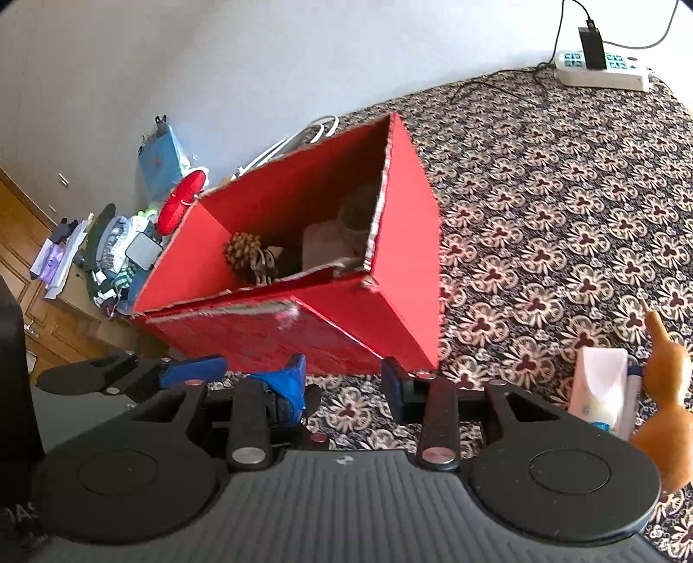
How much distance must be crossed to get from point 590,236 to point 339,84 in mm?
604

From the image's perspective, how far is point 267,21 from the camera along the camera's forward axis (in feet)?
1.681

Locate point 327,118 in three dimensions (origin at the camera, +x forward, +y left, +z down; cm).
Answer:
(69.5, 4.7, -39.0)

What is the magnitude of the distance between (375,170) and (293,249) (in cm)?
14.9

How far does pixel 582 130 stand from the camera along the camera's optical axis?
0.304 metres

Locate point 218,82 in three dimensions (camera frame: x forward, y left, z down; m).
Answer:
(0.663, 0.329, -0.512)

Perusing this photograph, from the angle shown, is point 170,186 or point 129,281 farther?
point 170,186

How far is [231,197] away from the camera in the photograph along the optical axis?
0.397 m

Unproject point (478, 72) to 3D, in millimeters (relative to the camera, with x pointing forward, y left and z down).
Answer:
(507, -262, -423)

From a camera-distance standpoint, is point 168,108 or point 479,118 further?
point 168,108

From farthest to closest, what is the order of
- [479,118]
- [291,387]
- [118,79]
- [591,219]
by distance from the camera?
[118,79], [479,118], [591,219], [291,387]

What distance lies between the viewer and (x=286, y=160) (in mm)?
339

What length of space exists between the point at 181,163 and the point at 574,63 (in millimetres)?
985

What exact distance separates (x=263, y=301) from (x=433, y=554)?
0.180m

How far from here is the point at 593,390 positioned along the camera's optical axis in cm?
16.0

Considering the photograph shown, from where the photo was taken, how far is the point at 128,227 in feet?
2.473

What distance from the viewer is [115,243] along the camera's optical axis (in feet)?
2.369

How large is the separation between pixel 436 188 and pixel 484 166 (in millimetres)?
70

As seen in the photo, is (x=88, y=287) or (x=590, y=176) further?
(x=88, y=287)

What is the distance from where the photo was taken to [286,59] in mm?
589

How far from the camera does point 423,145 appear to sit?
45.3 cm

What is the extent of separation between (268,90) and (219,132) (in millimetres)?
220

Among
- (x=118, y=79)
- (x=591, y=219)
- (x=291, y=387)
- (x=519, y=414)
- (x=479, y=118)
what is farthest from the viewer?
(x=118, y=79)
